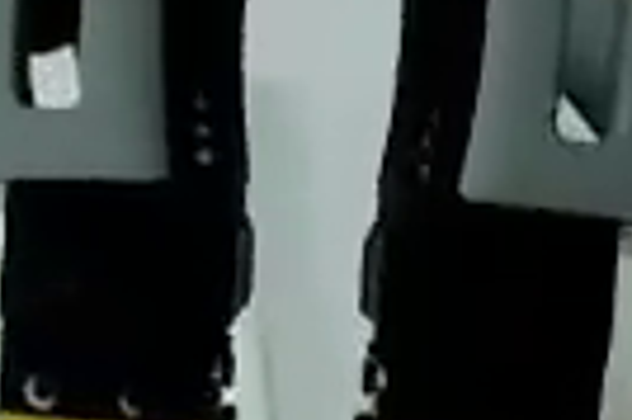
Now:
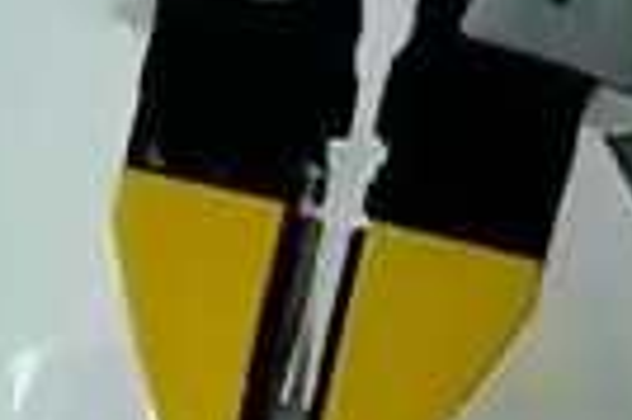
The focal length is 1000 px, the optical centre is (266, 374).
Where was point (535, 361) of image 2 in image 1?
hidden
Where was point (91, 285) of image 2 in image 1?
hidden
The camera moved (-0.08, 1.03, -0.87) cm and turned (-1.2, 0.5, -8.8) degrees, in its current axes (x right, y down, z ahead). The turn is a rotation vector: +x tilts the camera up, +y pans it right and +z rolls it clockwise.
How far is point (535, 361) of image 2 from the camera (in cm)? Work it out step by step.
Same point in image 1: hidden, so can't triangulate
Depth ≈ 27.8 cm
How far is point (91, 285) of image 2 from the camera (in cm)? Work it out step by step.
Same point in image 1: hidden, so can't triangulate
Depth ≈ 34.5 cm
